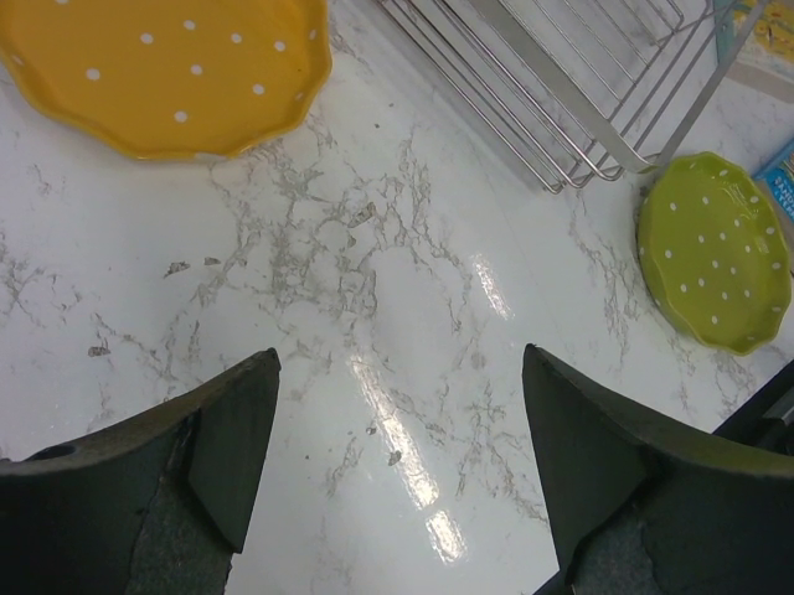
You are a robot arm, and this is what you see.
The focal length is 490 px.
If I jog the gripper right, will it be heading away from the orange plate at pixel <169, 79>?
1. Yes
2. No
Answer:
1
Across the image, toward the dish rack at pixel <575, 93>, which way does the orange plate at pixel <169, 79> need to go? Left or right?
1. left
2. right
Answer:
2
